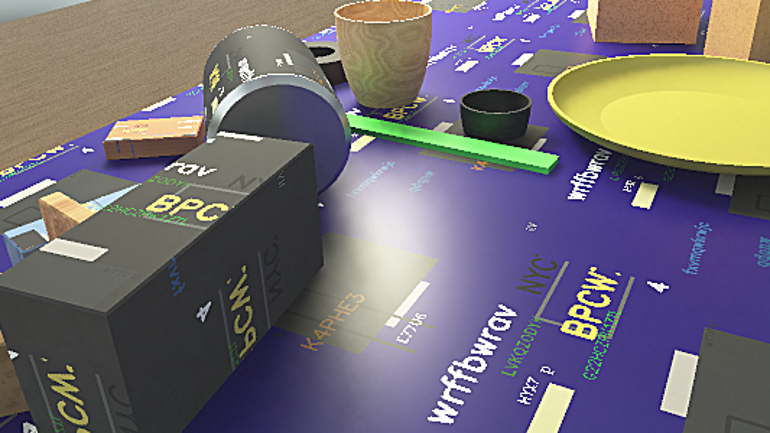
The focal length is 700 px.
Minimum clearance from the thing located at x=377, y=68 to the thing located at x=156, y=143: 105 millimeters
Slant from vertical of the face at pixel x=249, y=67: 74 degrees
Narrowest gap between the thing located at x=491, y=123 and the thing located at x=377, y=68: 45 millimeters
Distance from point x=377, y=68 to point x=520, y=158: 127 millimeters
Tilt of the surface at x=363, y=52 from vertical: 5 degrees
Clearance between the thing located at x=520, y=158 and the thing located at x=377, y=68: 23 millimeters
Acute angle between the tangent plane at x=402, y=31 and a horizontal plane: 89 degrees
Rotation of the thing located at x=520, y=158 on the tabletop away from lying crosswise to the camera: 32 degrees
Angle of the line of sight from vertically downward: 61 degrees
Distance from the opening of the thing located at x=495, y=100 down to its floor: 17 millimeters
